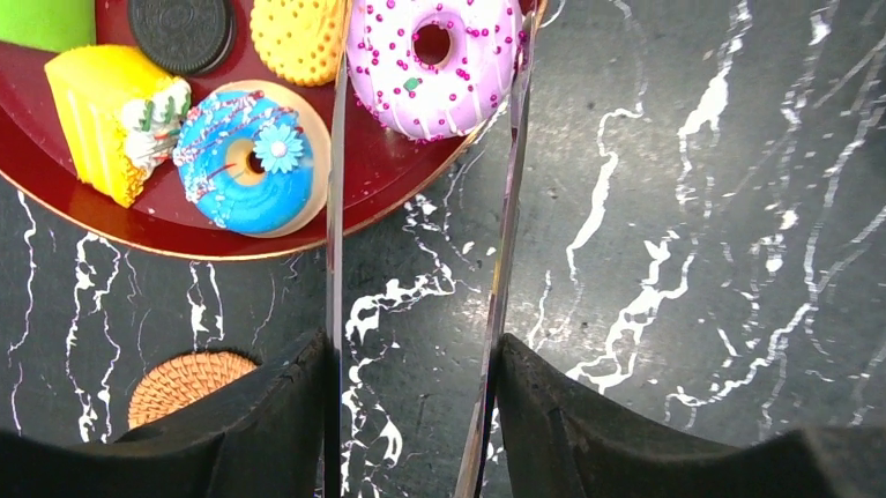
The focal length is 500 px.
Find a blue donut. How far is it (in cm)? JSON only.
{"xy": [239, 126], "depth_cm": 20.7}
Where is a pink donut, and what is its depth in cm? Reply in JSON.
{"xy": [430, 101], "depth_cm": 16.5}
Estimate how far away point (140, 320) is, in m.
0.273
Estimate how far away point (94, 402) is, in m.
0.289
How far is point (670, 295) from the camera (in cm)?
25.0
